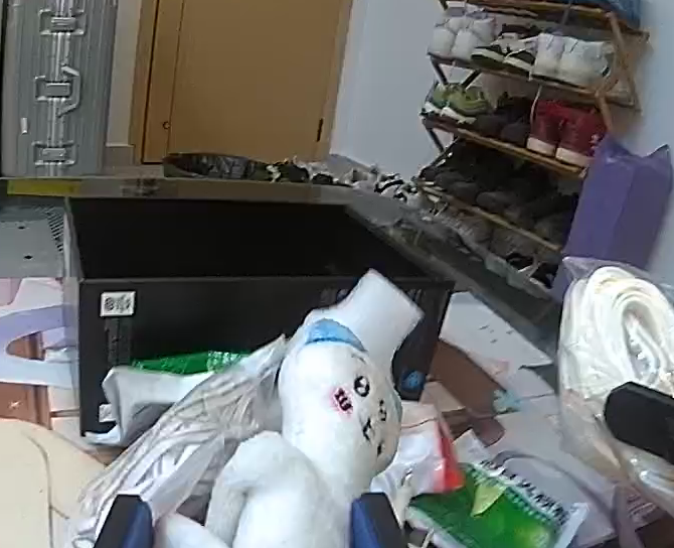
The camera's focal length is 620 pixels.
What is the distance between the camera and the spot at column 34, row 460 in cm? Digits only. -> 22.2
What is the distance between the camera and the spot at column 219, row 90 in cm? Digits only. -> 253.1
What is the distance between the camera and the spot at column 652, row 547 in cm? Digits only. -> 24.9
What is the distance between the camera and the spot at column 436, row 272 in cm? Digits only. -> 30.8
